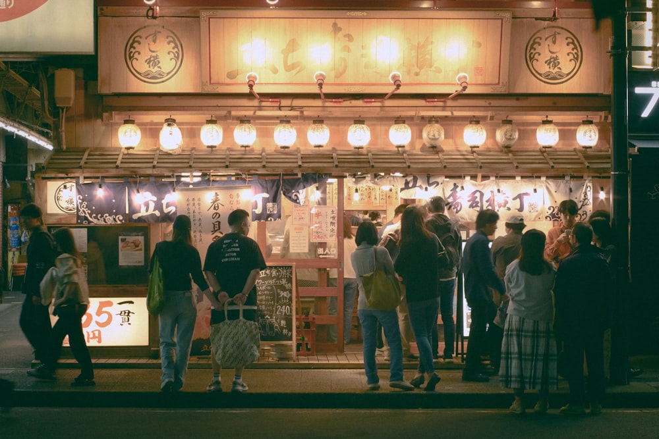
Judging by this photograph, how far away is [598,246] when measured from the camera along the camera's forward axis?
9109 mm

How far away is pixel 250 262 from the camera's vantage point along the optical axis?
871cm

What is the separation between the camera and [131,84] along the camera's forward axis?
10805mm

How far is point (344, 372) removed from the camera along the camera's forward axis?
9953 mm

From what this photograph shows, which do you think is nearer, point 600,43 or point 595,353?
point 595,353

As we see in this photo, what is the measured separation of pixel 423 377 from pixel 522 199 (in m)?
3.93

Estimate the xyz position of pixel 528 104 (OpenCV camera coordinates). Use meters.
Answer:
(3.40, -1.96, 11.20)

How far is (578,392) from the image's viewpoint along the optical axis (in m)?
8.02

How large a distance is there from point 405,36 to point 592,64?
3.29 meters

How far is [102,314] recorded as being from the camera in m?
10.7

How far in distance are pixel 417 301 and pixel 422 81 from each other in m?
4.05

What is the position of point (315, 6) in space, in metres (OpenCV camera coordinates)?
(-0.23, -3.51, 10.73)

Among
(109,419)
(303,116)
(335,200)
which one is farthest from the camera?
(335,200)

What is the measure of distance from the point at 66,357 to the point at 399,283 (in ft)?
18.5

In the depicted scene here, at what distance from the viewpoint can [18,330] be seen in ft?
48.9

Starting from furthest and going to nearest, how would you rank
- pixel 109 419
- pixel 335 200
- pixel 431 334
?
pixel 335 200 > pixel 431 334 > pixel 109 419

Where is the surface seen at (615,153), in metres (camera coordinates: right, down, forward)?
(4.02, -0.94, 9.20)

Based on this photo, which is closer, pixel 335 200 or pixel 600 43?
pixel 600 43

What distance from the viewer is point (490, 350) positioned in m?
10.0

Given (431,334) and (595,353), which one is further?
(431,334)

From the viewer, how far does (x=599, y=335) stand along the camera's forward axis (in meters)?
7.94

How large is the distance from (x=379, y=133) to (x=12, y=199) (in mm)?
20643

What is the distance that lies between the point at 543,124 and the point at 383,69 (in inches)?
114
